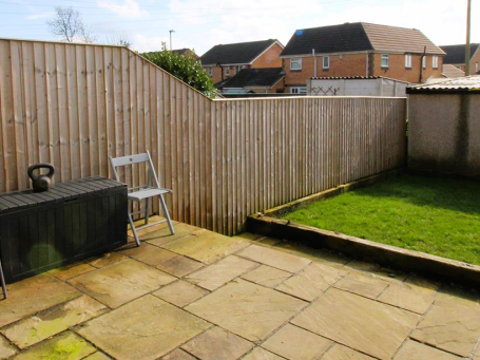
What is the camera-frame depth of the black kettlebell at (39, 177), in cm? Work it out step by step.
Opposite edges: (40, 162), (40, 192)
Physical span across the line of sight: about 27.2 cm
Apparent span = 192 - 162 = 30 px
Focal length: about 430 px
Distance = focal length * physical span / apparent span = 430 * 27.2 / 30 = 389.9 cm
